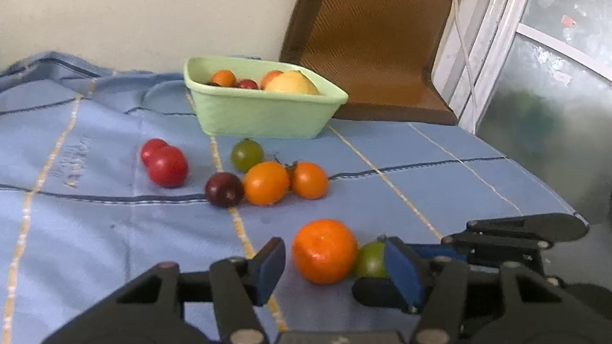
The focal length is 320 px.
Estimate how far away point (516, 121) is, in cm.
58.7
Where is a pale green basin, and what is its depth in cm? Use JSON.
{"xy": [264, 109], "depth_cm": 28.4}
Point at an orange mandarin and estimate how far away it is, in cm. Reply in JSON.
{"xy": [324, 251], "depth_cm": 16.5}
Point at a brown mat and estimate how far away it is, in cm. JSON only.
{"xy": [365, 29], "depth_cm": 50.4}
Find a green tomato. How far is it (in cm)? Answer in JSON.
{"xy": [369, 261], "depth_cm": 17.3}
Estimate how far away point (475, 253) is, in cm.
18.1
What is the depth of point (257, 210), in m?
0.21
